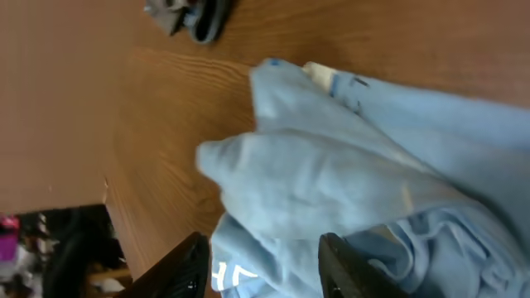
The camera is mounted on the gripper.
To land the fingertips on the shirt at pixel (331, 166), translate the gripper 3 cm right, 1 cm up and 4 cm forward.
